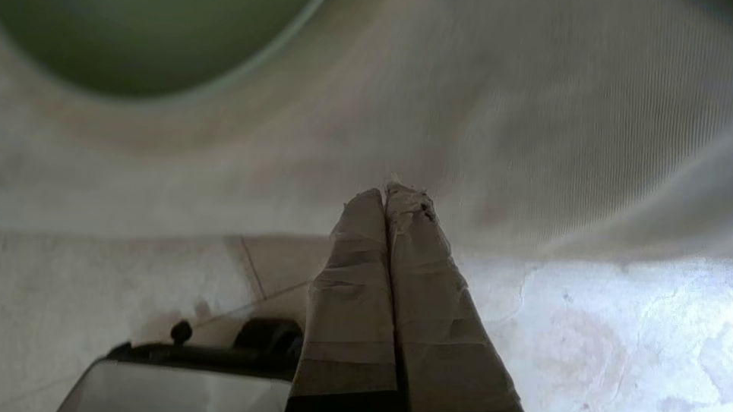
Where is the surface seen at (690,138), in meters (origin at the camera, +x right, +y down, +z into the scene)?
(0.099, -0.021, 0.154)

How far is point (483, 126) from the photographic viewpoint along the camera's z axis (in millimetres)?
174

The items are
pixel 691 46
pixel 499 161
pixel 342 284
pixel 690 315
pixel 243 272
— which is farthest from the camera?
pixel 243 272

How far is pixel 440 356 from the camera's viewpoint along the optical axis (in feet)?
0.256

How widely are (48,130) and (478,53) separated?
192 mm

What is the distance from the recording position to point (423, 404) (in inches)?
2.79

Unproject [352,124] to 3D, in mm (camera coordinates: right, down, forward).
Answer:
(-5, -30, 182)

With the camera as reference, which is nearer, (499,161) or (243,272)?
(499,161)

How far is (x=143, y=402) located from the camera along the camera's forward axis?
0.497 m

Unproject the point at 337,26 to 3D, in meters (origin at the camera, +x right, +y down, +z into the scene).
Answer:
(-0.010, -0.064, 0.176)

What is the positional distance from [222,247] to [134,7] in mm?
564

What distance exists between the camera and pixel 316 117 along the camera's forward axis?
18.4cm

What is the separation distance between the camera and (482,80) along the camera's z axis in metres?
0.169

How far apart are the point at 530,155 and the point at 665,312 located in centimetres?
51.2

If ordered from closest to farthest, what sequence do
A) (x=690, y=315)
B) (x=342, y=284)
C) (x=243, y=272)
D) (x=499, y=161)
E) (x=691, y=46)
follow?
(x=342, y=284), (x=691, y=46), (x=499, y=161), (x=690, y=315), (x=243, y=272)

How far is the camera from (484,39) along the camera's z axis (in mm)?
165

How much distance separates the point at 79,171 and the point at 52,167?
1.6 centimetres

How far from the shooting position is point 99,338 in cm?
80.7

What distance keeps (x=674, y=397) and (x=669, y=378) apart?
0.024 meters

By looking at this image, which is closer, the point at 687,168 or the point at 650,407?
the point at 687,168

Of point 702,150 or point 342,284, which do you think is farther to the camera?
point 702,150

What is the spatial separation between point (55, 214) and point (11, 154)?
34mm

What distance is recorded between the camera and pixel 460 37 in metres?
0.167
